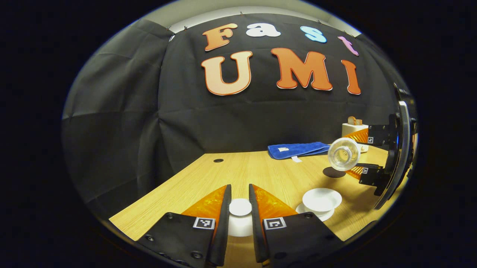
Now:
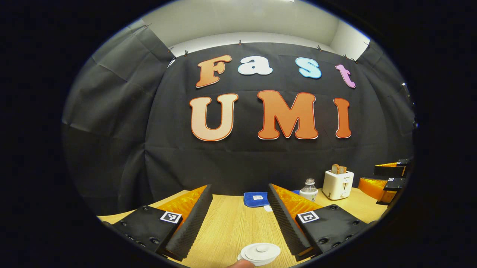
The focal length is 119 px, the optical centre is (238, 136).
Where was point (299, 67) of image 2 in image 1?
[305, 33]
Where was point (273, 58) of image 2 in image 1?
[278, 24]
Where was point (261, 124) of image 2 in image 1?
[278, 75]
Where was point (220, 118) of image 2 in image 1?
[236, 72]
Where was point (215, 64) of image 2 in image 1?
[221, 31]
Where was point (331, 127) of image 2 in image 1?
[342, 83]
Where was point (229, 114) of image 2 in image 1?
[245, 68]
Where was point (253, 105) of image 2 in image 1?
[268, 60]
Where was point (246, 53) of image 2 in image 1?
[251, 21]
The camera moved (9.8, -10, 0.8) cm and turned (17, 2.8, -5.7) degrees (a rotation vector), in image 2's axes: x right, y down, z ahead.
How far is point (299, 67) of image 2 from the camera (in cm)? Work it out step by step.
Same point in image 1: (305, 33)
Lens distortion: too large to triangulate
Estimated depth ~ 67.0 cm
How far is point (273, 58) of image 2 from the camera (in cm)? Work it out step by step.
Same point in image 1: (278, 24)
Lens distortion: too large to triangulate
Estimated depth ~ 69.9 cm
